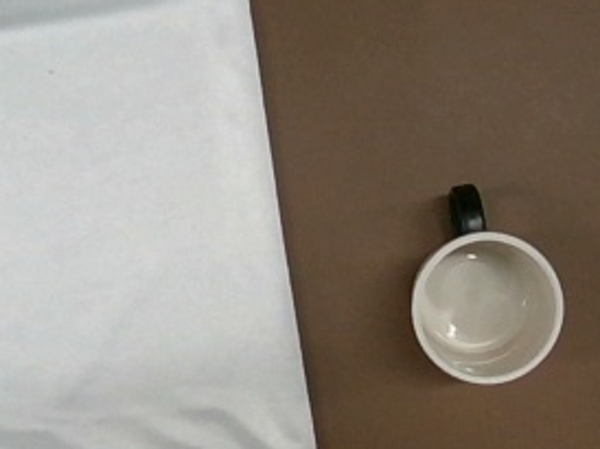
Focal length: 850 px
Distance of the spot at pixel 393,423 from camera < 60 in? Yes.
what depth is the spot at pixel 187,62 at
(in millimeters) 618 mm.
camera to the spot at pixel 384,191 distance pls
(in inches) 23.9 in.
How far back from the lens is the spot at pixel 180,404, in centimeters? 62.0 cm.
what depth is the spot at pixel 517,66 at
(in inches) 23.5 in.
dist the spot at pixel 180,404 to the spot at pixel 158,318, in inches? 2.5 in.
